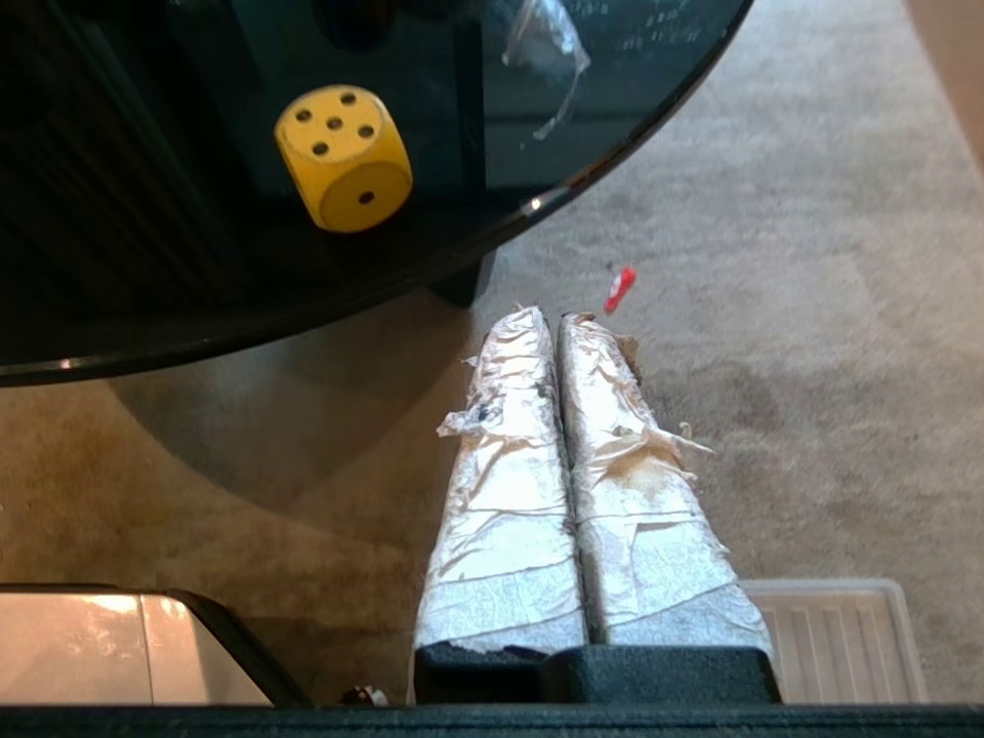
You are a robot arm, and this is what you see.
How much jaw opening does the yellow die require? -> 5.3 cm
